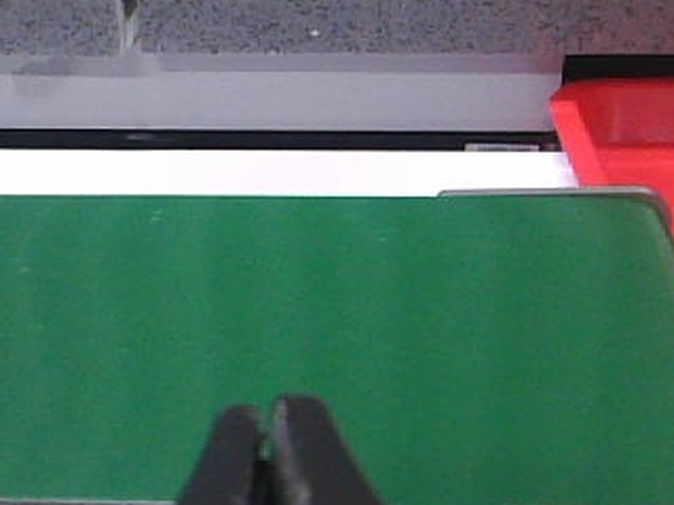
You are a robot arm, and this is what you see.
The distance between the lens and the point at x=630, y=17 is 50.4 centimeters.
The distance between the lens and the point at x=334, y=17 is 50.9 centimeters.
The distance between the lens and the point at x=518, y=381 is 28.7 centimeters.
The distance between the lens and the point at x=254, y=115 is 55.8 centimeters.
